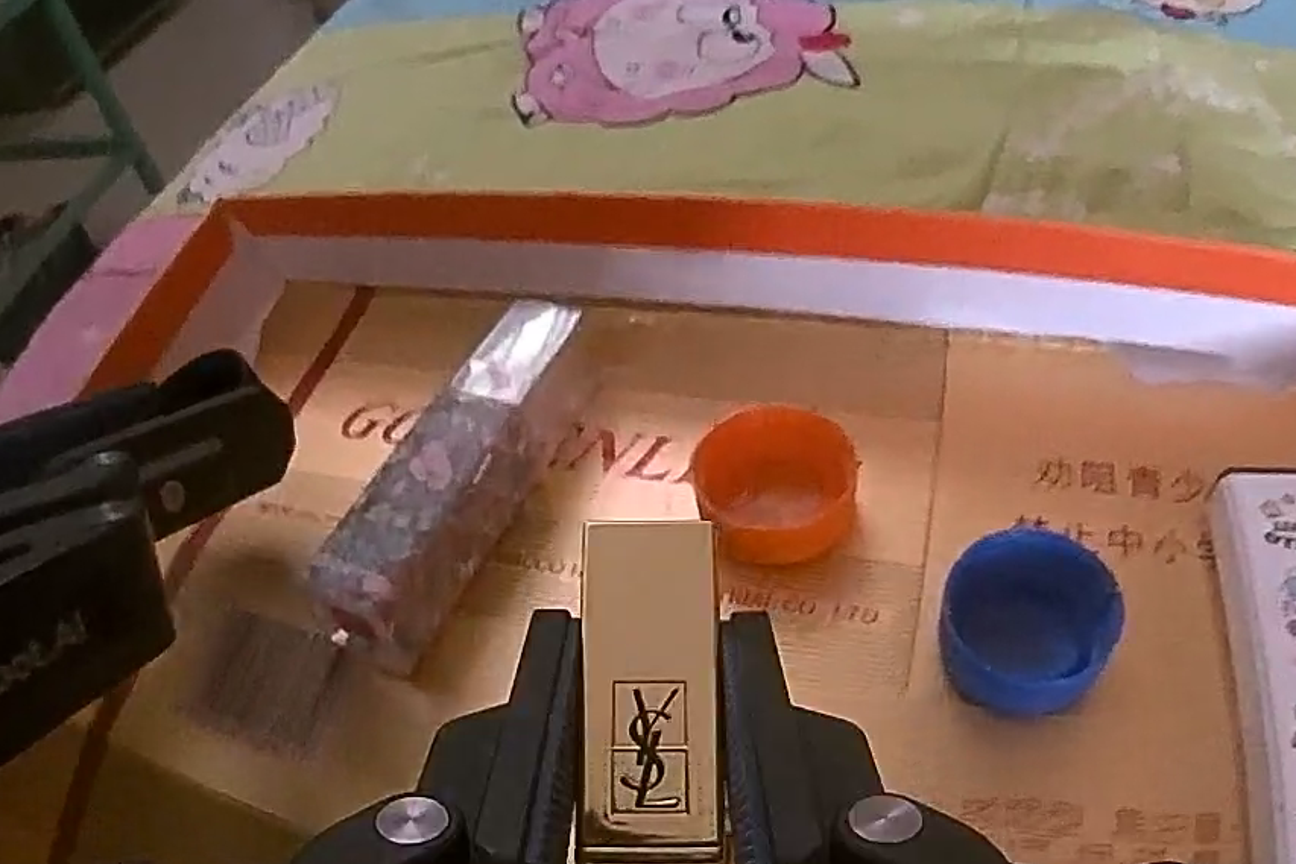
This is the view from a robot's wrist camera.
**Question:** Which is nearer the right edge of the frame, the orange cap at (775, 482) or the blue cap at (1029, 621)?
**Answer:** The blue cap

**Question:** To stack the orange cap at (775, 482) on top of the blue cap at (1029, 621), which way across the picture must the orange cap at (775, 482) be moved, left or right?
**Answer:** Right

